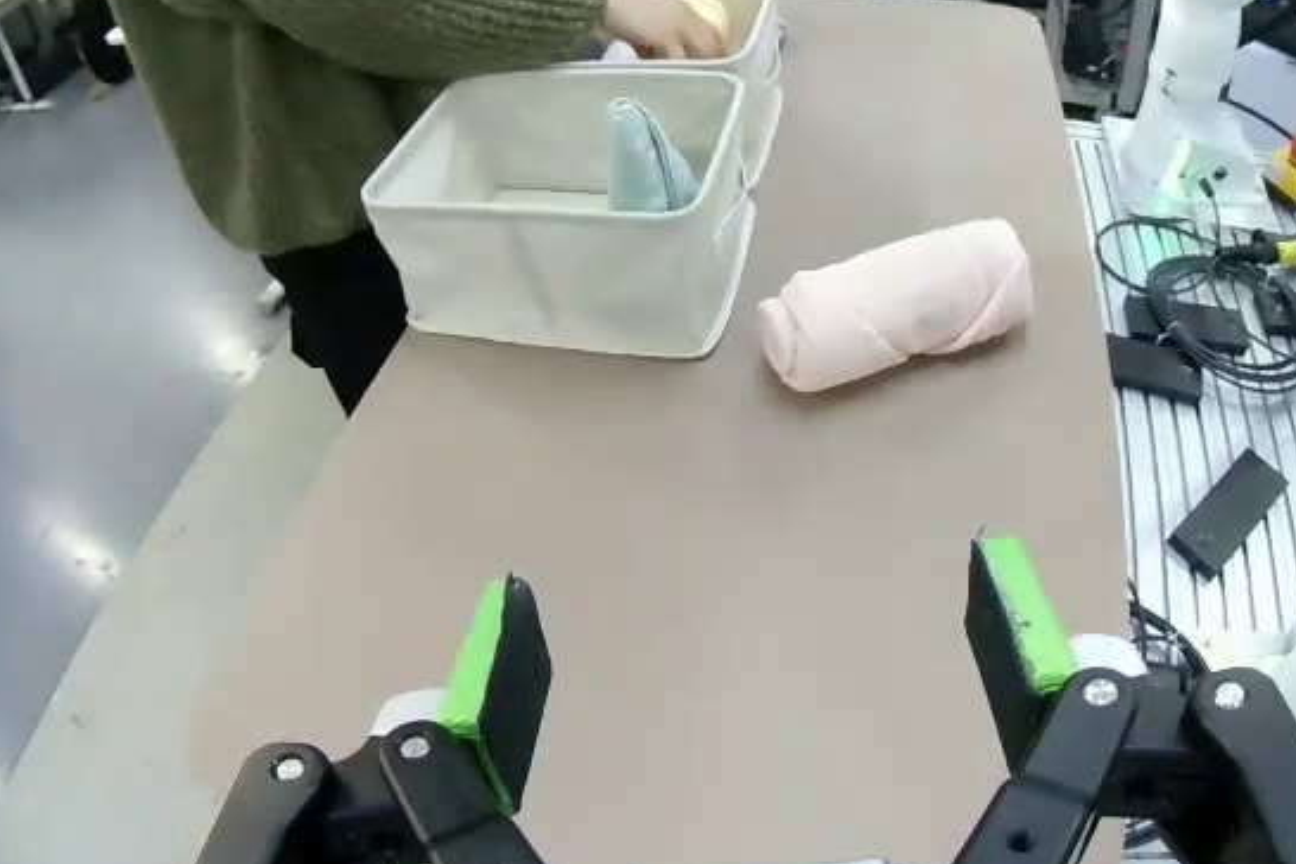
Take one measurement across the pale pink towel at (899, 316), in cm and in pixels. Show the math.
Physical size ≈ 8.5 cm
Edges: (879, 246), (911, 356)
Size in the image = √((911 − 879)² + (356 − 246)²) = 115 px
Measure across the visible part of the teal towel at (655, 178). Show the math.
Physical size ≈ 6.5 cm
Edges: (655, 122), (655, 212)
Size in the image = 212 − 122 = 90 px
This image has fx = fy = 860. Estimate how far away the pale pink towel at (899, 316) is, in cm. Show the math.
Distance = focal length × physical size / size in the image = 860 × 8.5 / 115 = 63.6 cm
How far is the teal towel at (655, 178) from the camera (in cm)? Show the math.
Distance = focal length × physical size / size in the image = 860 × 6.5 / 90 = 62.1 cm
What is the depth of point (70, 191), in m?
2.98
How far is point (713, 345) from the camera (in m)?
0.69
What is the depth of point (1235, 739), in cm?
7.6
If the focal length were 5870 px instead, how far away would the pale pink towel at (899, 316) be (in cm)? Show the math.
Distance = focal length × physical size / size in the image = 5870 × 8.5 / 115 = 433.9 cm
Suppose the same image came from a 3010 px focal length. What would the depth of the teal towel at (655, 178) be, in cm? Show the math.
Distance = focal length × physical size / size in the image = 3010 × 6.5 / 90 = 217.4 cm
